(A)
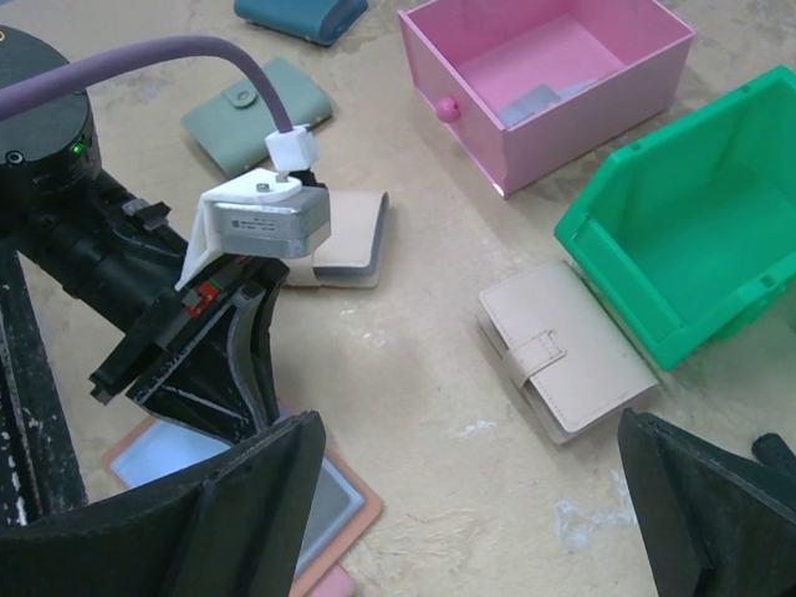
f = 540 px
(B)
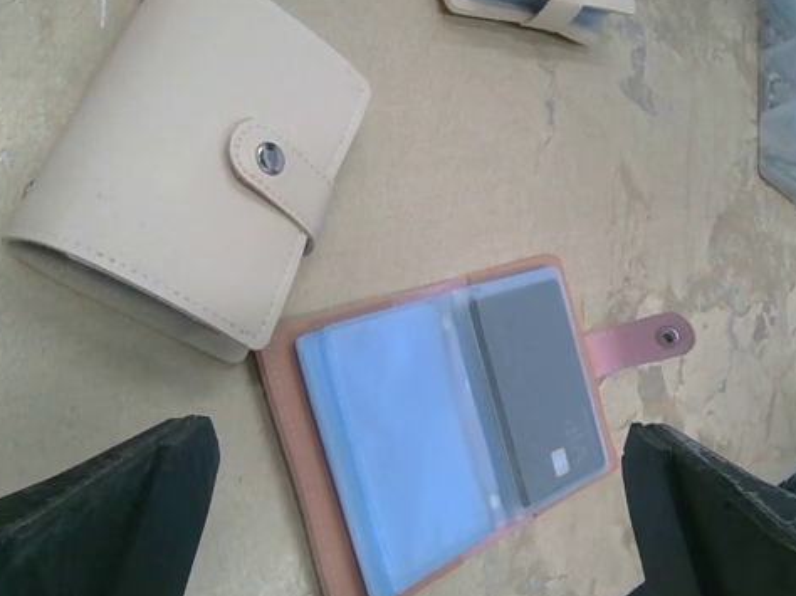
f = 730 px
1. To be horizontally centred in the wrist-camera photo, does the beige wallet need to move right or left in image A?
left
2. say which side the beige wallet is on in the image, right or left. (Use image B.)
left
